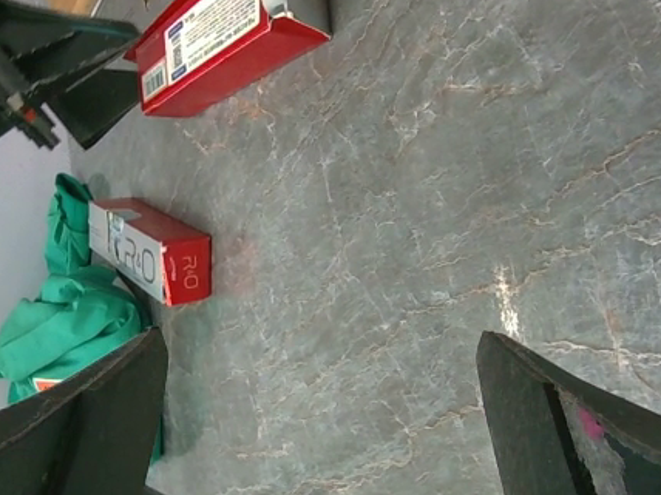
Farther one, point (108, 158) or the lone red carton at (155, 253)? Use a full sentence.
Ranking point (108, 158) and the lone red carton at (155, 253) by depth, the farther comes out as point (108, 158).
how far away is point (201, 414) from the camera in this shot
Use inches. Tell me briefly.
The camera sees point (201, 414) at a depth of 19.7 inches.
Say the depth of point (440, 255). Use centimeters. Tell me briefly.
Point (440, 255) lies at roughly 27.1 centimeters from the camera.
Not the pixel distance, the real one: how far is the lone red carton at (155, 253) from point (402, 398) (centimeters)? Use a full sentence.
The distance of the lone red carton at (155, 253) from point (402, 398) is about 23.1 centimeters.
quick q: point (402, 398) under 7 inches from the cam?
no
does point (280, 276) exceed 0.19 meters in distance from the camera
yes
